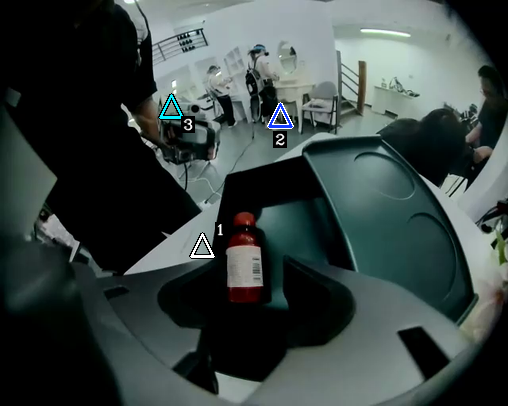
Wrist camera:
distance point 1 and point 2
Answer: The distance separating point 1 and point 2 is roughly 2.55 metres.
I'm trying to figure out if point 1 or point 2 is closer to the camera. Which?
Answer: Of point 1 and point 2, nearest the camera position is point 1.
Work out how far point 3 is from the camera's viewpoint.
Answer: The distance from the camera to point 3 is 0.18 metres.
